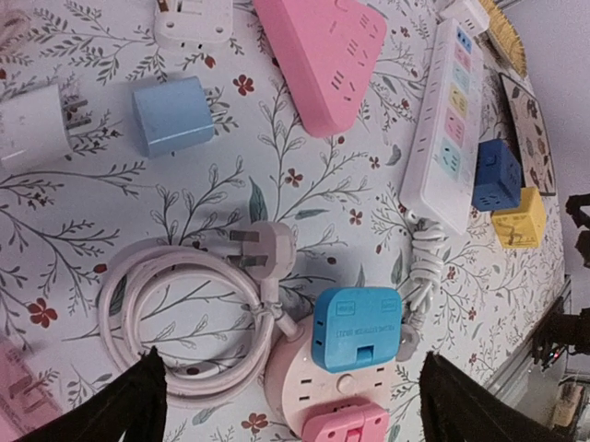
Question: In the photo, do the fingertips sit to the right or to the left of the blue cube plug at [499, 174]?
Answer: left

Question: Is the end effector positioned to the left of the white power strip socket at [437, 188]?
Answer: yes

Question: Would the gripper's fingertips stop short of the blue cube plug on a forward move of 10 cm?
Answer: yes

